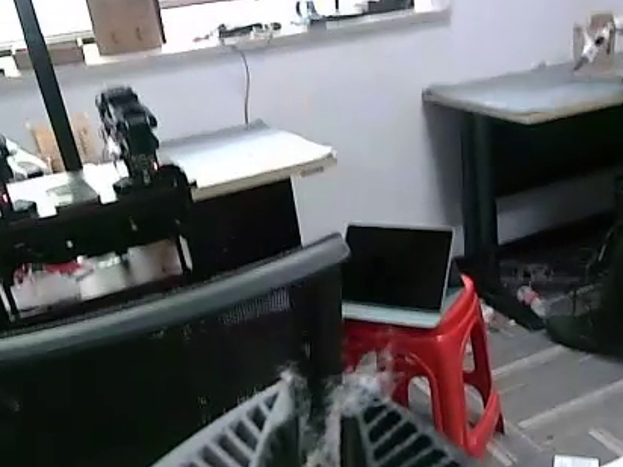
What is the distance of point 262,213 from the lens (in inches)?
63.68

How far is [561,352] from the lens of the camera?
181.7cm

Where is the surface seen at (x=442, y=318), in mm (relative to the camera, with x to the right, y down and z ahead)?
(256, 166, 1318)

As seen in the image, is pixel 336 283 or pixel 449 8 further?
pixel 449 8

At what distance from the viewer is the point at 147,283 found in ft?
3.97

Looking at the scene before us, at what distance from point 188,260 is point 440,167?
1.25 meters

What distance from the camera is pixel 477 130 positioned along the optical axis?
2046mm

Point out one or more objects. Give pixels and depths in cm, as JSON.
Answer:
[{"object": "black chair", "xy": [82, 401], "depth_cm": 52.2}, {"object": "red stool", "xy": [413, 355], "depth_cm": 133.7}]

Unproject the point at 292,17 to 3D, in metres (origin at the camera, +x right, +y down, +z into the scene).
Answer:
(-0.054, -0.629, 2.031)

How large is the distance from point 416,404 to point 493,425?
0.677ft

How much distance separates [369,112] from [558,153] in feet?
2.08

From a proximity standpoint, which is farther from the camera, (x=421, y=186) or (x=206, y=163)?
(x=421, y=186)

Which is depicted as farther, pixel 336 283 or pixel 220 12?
pixel 220 12

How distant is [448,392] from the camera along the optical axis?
1.32 metres

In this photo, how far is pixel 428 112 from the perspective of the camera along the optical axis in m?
2.16

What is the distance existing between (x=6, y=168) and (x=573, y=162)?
176.8 cm

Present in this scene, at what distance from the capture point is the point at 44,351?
474 millimetres

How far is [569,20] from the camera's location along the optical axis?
2.25m
